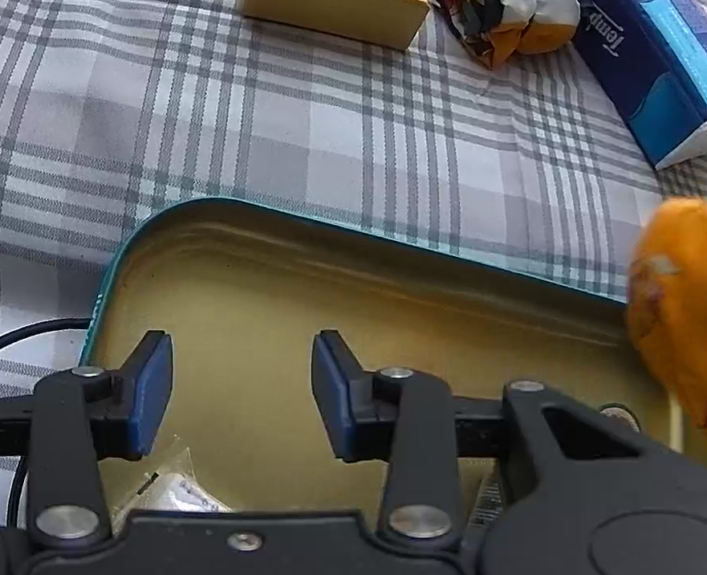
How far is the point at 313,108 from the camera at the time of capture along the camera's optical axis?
259 mm

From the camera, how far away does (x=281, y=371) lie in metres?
0.224

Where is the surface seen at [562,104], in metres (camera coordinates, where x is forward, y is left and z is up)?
(0.322, -0.125, 0.101)

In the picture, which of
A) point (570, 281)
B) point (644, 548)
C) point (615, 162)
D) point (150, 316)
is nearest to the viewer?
point (644, 548)

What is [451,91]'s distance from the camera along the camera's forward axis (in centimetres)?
29.1

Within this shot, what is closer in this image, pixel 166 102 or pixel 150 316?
pixel 150 316

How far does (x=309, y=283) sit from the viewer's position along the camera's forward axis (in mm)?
237

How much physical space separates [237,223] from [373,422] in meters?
0.135

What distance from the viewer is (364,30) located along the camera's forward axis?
0.273m

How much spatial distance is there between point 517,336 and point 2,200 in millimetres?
228

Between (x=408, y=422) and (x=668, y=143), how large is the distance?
0.304m

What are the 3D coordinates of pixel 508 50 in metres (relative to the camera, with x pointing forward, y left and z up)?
(0.302, -0.089, 0.125)

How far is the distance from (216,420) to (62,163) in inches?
4.65

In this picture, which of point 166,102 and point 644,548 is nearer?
point 644,548

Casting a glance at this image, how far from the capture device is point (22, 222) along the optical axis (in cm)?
20.8

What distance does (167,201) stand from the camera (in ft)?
0.744

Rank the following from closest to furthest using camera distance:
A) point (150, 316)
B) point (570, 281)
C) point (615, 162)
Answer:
point (150, 316) < point (570, 281) < point (615, 162)

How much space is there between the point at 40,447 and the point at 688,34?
1.266ft

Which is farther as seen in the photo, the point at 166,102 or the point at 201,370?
the point at 166,102

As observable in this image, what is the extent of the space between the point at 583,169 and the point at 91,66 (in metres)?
0.254

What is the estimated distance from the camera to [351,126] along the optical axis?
26.3 centimetres

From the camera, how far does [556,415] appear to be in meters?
0.095

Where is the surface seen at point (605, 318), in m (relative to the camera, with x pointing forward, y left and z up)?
(0.280, -0.126, -0.018)
